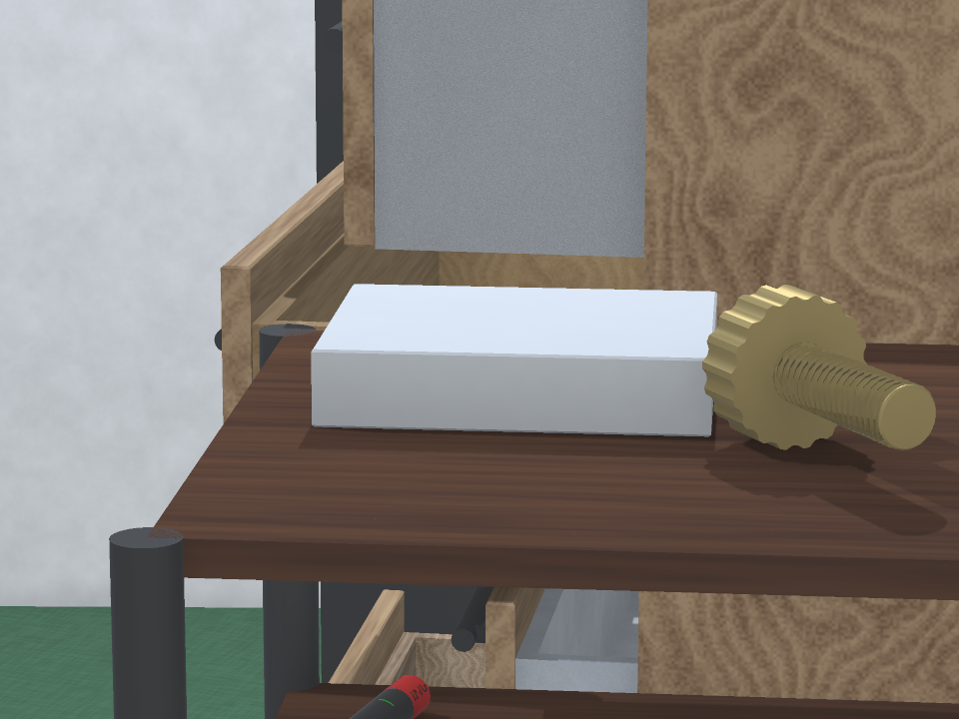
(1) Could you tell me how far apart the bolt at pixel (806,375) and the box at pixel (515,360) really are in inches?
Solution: 3.7 inches
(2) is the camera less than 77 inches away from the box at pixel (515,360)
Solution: yes
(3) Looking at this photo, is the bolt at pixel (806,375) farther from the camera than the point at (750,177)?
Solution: no
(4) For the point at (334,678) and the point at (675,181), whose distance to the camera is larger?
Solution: the point at (334,678)
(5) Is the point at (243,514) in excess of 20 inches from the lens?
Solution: yes
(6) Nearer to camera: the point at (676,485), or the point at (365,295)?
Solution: the point at (676,485)
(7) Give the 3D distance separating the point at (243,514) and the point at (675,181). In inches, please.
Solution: 14.2 inches
